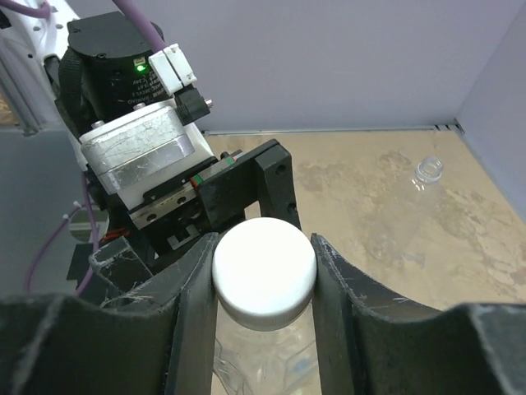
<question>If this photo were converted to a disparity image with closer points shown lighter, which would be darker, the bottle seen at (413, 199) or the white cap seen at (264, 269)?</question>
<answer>the bottle</answer>
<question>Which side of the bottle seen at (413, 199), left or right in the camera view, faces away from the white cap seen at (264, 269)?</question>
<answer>right</answer>
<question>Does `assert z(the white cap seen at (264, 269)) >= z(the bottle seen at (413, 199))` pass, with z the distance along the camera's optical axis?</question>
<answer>no</answer>
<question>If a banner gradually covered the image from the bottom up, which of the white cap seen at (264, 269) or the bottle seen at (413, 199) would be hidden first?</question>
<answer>the white cap</answer>
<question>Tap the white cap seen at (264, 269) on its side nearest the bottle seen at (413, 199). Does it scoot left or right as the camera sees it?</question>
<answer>left</answer>
